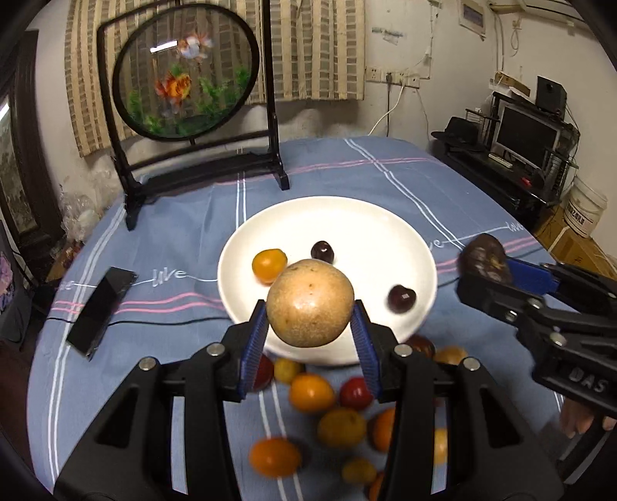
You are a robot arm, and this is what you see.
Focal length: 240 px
Given a maximum jaw aperture of 0.02 meters, is the tan round fruit located at (309, 303) narrow enough to be grasped between the jaws? Return JSON.
=> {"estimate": false}
In the photo, is the blue cloth located at (174, 247) right or left of the orange located at (311, 394)? Return JSON.
=> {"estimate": "left"}
To get to the tan round fruit located at (309, 303), must the blue cloth located at (174, 247) move right or left in the picture? Return JSON.
=> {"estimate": "right"}
To be placed on the orange located at (311, 394), does the white oval plate located at (380, 253) have to go down or up in the frame? Return JSON.
=> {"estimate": "down"}
For reaching the orange located at (311, 394), does the tan round fruit located at (309, 303) go up or down in the picture? Return JSON.
=> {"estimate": "down"}
hey, quick one: if someone slid the tan round fruit located at (309, 303) over to the blue cloth located at (174, 247), would it be getting closer to the camera or farther from it? Return JSON.
=> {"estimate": "farther"}
